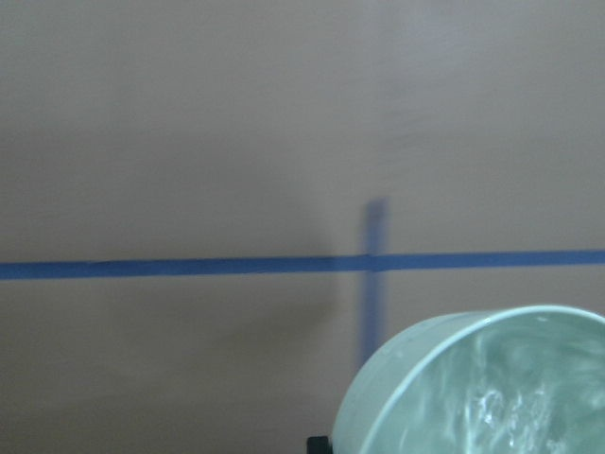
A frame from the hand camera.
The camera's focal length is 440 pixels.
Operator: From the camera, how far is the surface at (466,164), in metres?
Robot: Somewhere near 0.285 metres.
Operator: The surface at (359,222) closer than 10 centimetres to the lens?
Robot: no
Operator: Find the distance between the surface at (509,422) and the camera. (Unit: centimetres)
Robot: It's about 19.0 centimetres away.
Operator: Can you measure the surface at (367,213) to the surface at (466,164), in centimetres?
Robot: I get 7.4 centimetres.
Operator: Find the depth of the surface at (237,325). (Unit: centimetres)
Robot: 26.2 centimetres or so.
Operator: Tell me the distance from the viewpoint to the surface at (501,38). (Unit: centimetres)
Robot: Estimated at 29.2 centimetres.
